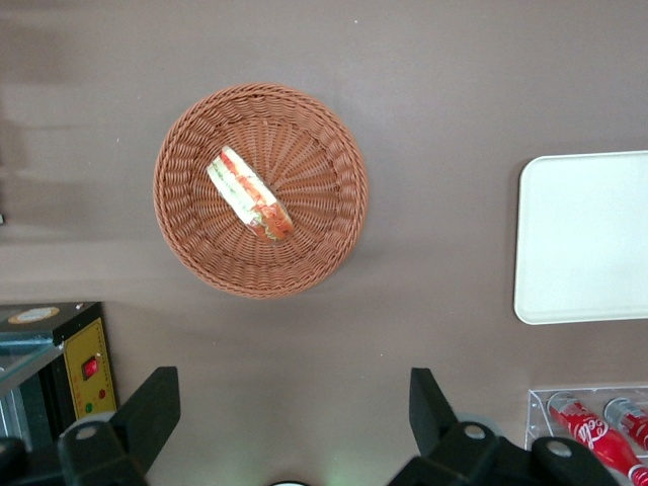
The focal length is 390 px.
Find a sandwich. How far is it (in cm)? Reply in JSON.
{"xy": [250, 192], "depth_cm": 48.7}
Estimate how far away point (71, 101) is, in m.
0.56
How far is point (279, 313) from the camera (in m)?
0.63
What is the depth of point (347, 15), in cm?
54.0
